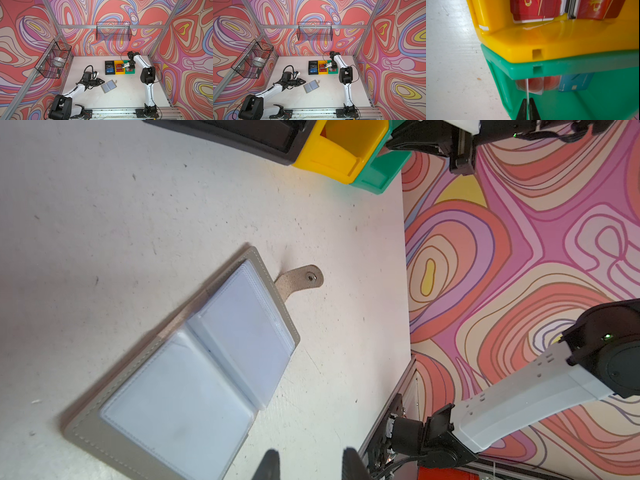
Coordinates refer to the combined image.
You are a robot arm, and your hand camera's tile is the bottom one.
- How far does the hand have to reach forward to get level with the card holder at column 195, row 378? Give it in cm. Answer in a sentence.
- Looking down the gripper's axis, the fingertips are behind the card holder at column 195, row 378 by 7.3cm.
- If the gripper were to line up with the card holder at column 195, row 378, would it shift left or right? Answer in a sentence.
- With the gripper as reference, the card holder at column 195, row 378 sits to the left.
